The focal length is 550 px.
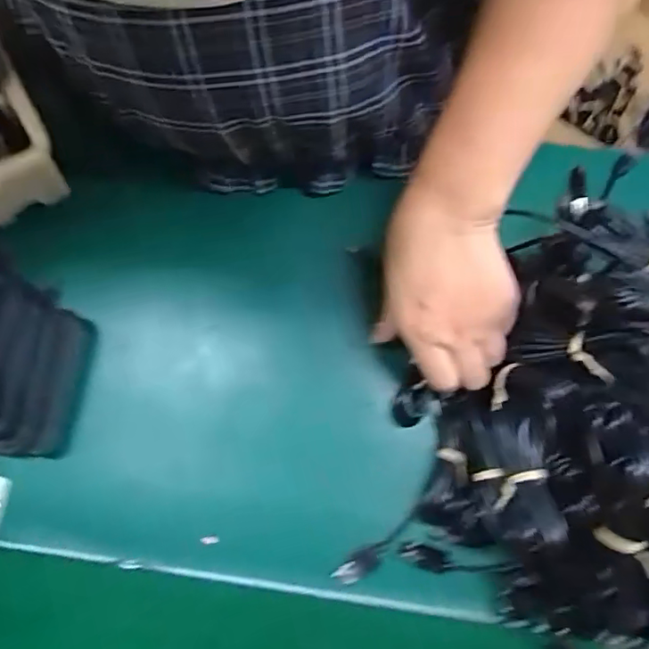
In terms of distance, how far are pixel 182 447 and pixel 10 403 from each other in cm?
12.6

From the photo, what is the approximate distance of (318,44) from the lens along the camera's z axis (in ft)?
0.921

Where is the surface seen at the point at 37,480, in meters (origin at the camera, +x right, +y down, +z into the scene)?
(-0.202, 0.110, 0.387)

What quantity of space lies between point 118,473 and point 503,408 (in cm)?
28.2

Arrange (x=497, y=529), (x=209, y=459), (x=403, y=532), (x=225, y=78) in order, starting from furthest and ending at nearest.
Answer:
(x=209, y=459) → (x=403, y=532) → (x=497, y=529) → (x=225, y=78)

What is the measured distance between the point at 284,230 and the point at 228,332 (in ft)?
0.320

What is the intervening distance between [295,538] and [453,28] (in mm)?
351

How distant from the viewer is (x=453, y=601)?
34.8 centimetres

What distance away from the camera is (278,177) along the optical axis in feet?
1.337

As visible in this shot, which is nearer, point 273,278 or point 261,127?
point 261,127

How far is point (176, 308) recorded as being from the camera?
0.461 metres

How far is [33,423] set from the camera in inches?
14.55

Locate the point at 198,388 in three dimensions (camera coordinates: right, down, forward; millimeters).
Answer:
(-103, 52, 450)

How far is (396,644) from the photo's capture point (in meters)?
0.458

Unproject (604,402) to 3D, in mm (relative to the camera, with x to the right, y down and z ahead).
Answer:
(160, 44, 313)

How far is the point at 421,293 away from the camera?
310 millimetres

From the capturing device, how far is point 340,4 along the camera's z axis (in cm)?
26.6

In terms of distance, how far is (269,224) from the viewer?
1.517 feet

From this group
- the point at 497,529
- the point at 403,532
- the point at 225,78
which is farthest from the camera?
the point at 403,532

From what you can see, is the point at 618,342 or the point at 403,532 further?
the point at 403,532

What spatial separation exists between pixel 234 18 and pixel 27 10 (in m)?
0.146

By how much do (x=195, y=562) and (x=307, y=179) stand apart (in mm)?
289

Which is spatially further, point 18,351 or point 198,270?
point 198,270
